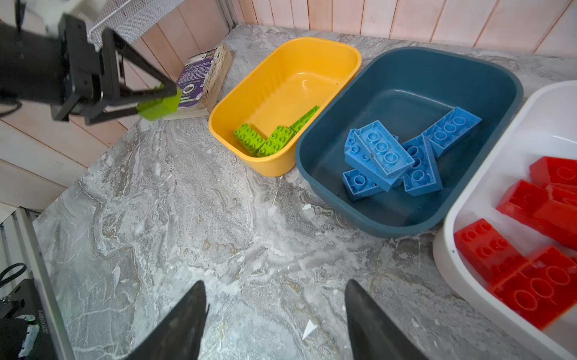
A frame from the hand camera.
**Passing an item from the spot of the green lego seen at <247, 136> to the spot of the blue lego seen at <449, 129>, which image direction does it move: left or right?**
Right

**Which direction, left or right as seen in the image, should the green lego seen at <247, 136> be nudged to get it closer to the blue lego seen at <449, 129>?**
Right

